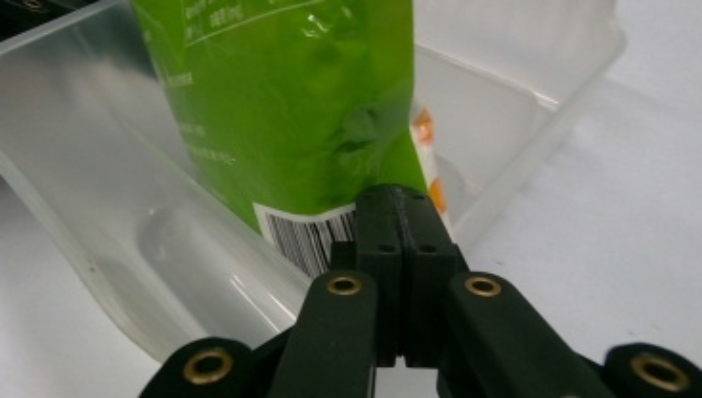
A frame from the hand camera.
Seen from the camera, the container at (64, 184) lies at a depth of 16.2 centimetres.
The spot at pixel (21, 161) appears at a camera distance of 14.0 centimetres.
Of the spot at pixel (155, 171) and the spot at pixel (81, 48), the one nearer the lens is the spot at pixel (81, 48).
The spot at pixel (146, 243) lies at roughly 19.5 centimetres from the camera.
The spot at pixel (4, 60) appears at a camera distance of 13.2 centimetres.
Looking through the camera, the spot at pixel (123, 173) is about 18.0 centimetres away.
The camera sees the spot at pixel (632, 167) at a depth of 20.5 centimetres.
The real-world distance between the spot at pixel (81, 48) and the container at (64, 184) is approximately 5.3 centimetres.
